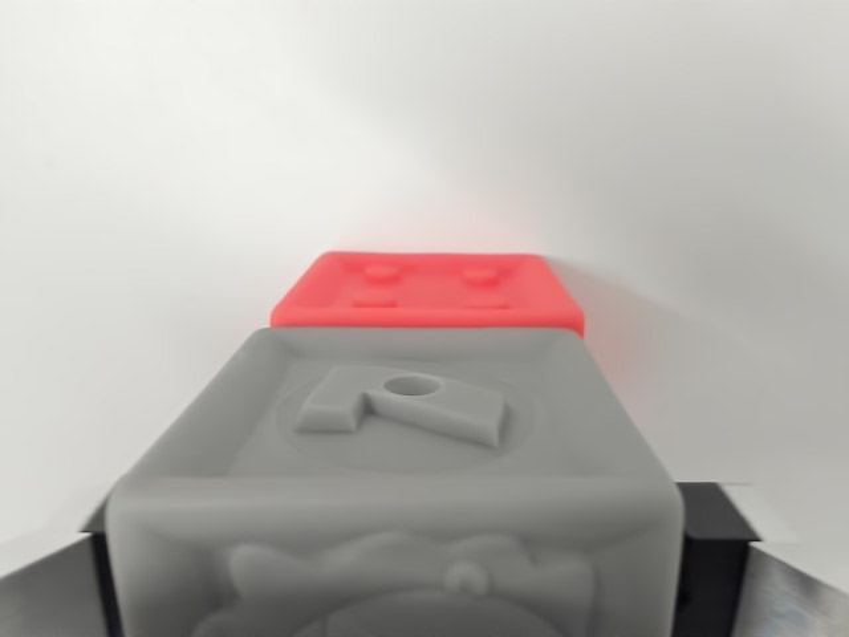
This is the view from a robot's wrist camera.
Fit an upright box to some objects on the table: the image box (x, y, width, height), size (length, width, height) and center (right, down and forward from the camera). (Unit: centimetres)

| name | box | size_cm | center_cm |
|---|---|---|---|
| red plastic block | [271, 252, 313, 82] | [5.3, 0.5, 5.0] | [0.2, -0.8, 14.0] |

